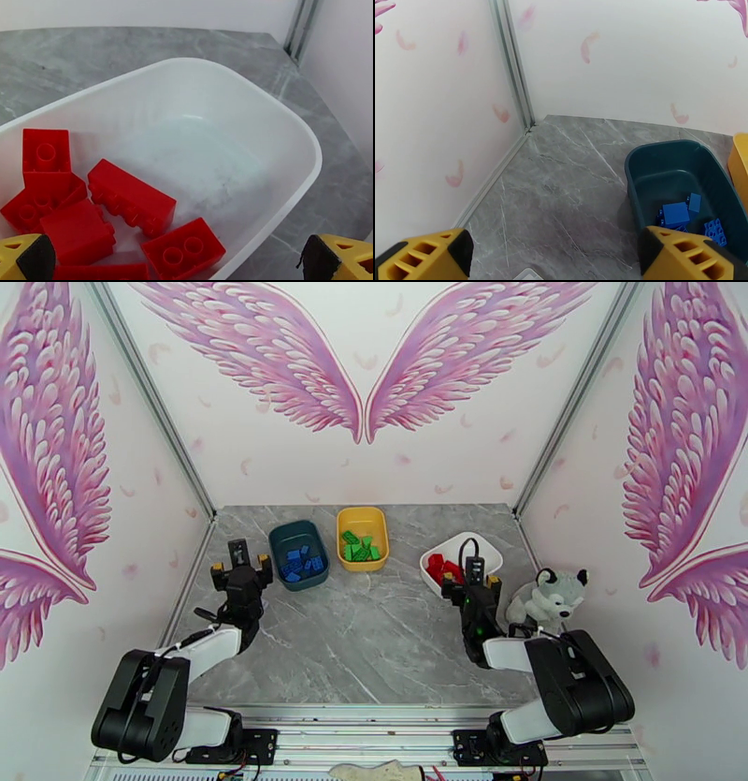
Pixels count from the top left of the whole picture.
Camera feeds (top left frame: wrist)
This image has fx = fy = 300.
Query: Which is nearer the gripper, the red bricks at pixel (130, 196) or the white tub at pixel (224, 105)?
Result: red bricks
